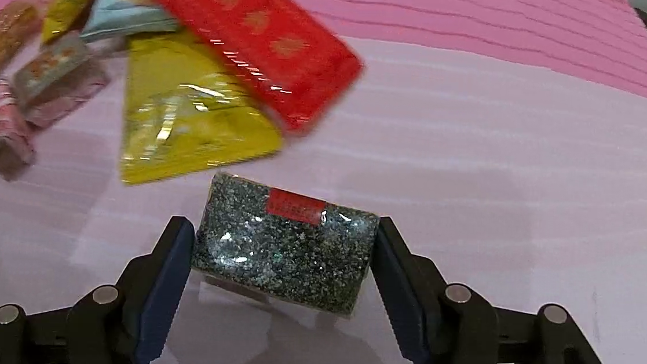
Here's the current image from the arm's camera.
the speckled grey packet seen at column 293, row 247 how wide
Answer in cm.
3.3 cm

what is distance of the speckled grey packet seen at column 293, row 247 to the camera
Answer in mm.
106 mm

